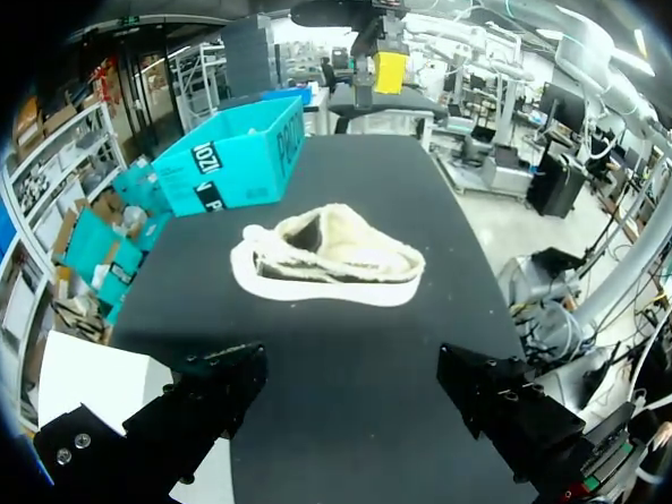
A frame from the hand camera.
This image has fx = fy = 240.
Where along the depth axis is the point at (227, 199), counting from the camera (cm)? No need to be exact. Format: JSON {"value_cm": 47}
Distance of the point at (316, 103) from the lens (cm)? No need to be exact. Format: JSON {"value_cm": 126}
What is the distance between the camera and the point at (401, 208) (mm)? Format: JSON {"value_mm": 446}
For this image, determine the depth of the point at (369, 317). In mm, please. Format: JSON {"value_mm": 294}
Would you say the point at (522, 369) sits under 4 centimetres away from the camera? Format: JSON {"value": false}
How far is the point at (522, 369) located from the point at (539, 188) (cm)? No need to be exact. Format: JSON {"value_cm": 237}
